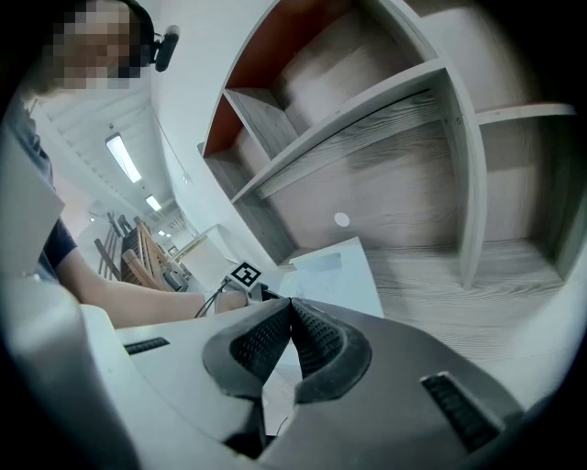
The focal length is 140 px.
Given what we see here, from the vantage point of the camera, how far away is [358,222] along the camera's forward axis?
1.214 feet

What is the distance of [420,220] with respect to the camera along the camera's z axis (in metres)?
0.252

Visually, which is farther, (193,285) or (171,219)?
(171,219)

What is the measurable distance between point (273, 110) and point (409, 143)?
30.7 cm

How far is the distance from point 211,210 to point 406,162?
149.4 centimetres

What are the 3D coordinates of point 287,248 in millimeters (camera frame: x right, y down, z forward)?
(-27, 70, 637)

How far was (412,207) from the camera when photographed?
0.251m

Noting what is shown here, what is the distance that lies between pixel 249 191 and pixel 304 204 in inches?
8.11

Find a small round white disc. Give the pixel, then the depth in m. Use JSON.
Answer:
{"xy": [341, 220], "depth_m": 0.405}

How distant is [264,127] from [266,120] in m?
0.023

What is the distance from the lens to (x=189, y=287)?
290.3cm

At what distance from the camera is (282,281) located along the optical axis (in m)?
0.490

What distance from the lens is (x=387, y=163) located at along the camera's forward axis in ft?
0.773

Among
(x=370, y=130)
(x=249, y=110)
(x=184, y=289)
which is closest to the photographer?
(x=370, y=130)

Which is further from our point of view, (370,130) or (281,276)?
(281,276)

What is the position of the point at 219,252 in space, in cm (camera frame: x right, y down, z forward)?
(-61.6, 16.4, 107.3)

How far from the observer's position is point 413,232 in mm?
279

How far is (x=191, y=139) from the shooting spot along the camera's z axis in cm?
69.1
